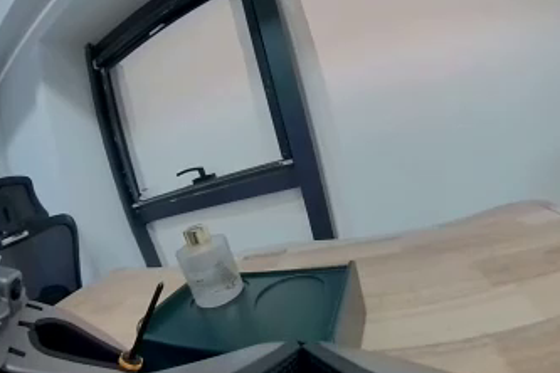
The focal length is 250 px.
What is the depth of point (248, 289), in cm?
30.7
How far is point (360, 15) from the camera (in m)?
0.708
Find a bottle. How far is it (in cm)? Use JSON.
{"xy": [207, 262], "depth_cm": 27.4}
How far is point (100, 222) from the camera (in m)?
0.896
